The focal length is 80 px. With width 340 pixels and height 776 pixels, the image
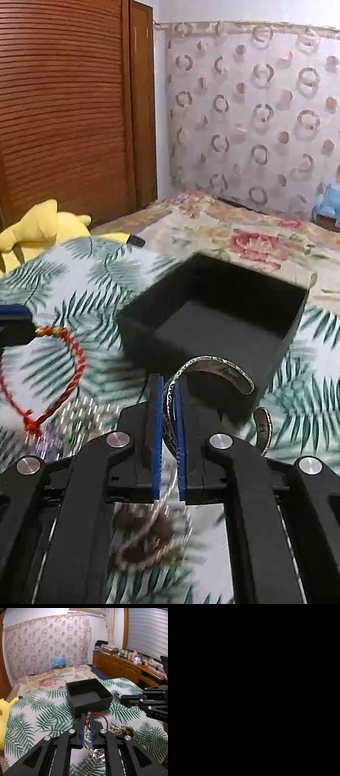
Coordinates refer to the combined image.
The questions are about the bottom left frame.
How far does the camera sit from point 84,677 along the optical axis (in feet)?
3.679

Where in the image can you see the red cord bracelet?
[97,717]

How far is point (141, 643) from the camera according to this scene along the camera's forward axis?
1142 mm

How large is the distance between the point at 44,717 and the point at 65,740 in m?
0.208

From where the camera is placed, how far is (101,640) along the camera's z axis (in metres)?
1.787

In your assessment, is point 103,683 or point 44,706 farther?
point 103,683

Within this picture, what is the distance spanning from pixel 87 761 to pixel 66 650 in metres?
2.147

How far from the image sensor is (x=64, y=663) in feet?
6.240

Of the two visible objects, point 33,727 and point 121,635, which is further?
point 121,635

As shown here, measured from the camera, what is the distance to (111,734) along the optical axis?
0.070 m

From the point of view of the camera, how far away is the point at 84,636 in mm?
1742

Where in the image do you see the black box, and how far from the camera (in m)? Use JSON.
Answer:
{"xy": [87, 696], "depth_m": 0.323}

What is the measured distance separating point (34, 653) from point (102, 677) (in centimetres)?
168.2

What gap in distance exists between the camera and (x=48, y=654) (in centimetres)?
168.9

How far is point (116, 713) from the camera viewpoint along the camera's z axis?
25.2 centimetres

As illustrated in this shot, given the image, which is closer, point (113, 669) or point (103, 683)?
point (103, 683)

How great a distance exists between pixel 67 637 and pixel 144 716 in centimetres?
213.3

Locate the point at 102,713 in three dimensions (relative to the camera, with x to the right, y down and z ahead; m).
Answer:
(0.063, 0.070, 0.256)

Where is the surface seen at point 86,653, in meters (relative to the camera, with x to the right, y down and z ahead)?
(0.057, -1.070, 2.032)
